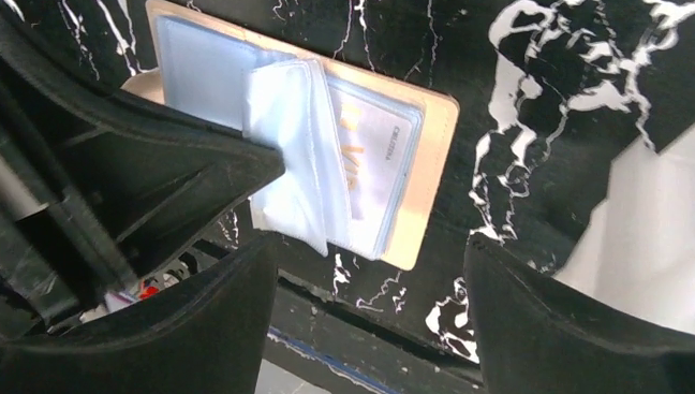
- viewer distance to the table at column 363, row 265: 280 millimeters.
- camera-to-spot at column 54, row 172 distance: 143 millimeters.
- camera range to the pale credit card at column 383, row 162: 214 millimeters.
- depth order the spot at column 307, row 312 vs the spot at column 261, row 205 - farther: The spot at column 307, row 312.
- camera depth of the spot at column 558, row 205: 188 millimeters.
